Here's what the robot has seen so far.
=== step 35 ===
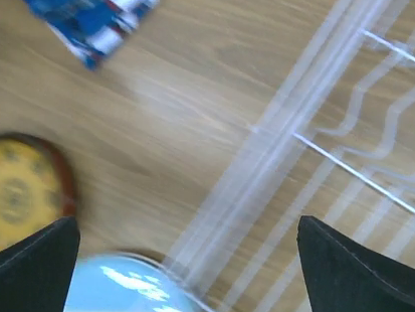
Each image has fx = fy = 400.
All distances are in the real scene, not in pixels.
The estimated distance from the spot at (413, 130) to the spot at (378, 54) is 8 cm.
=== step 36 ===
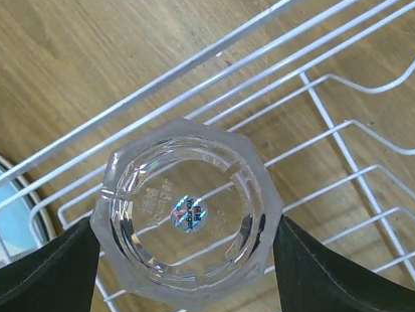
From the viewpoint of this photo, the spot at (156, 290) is 14 cm away.
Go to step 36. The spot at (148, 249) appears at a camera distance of 14 cm.
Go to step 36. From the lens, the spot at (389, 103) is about 26 cm away.
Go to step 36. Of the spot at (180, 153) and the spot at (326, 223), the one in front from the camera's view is the spot at (180, 153).
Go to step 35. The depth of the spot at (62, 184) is 43 cm.
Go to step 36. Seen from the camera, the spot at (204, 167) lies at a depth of 14 cm.
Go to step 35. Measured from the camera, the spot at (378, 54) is 38 cm away.
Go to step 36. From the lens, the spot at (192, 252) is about 14 cm away.
